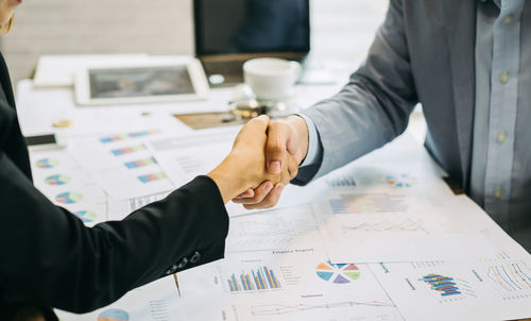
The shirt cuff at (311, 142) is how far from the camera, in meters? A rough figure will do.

1.12 m

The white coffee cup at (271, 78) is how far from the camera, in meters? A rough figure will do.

1.34 m

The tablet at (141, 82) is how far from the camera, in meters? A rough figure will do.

1.43 m

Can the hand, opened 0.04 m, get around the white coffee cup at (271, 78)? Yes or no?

no

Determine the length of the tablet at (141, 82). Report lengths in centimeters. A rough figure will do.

24 cm

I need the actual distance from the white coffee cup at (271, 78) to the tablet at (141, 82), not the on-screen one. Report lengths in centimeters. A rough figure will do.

26 cm

